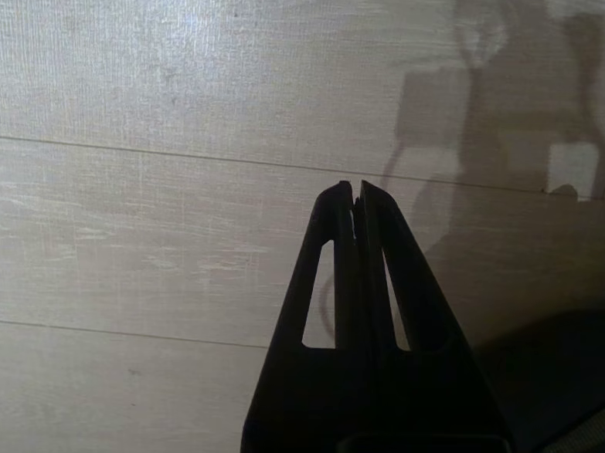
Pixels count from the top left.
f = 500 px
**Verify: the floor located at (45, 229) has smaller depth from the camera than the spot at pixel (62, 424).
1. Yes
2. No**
1.

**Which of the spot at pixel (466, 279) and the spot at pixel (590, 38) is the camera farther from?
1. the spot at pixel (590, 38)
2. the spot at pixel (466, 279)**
2.

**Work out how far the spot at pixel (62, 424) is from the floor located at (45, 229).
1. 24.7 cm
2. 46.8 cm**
1.

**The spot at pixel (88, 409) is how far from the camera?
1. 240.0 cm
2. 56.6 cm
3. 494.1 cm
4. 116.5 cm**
2.

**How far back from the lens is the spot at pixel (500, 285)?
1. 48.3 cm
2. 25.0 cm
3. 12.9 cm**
1.

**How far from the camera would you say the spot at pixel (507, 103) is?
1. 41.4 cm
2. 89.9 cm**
1.

